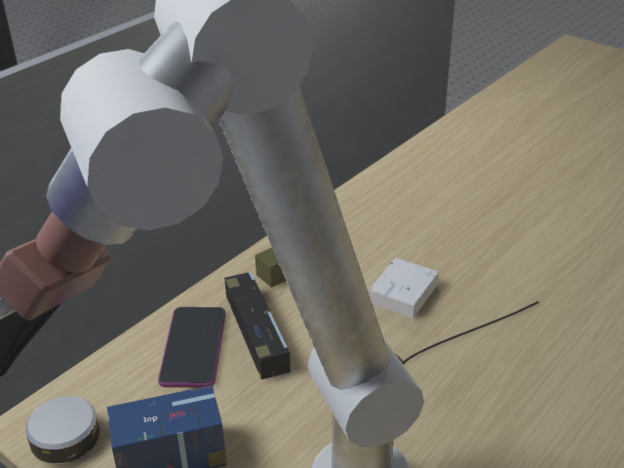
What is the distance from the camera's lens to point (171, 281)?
1.77 m

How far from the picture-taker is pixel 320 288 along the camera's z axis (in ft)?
2.45

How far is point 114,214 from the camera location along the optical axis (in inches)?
21.55

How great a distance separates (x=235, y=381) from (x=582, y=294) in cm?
53.4

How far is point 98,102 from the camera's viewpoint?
1.774 ft

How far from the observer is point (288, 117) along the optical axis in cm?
63.8

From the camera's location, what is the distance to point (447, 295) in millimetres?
1280

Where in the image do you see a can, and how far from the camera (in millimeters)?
(62,429), 1032 millimeters

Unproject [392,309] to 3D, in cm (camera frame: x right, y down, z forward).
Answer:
(11.7, 11.0, 125.0)

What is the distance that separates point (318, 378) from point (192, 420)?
0.612 feet

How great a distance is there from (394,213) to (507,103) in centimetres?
47.7

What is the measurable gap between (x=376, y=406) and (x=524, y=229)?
26.14 inches

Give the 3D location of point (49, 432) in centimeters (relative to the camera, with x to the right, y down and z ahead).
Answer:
(-31.5, 23.8, 102.9)

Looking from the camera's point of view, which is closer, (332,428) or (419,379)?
(332,428)

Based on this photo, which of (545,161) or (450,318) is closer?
(450,318)

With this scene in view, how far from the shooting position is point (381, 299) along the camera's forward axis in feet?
4.10

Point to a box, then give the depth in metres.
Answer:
(257, 326), 1.173 metres

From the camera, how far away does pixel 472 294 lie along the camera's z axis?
4.203 feet

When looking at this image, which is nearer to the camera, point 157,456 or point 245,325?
point 157,456
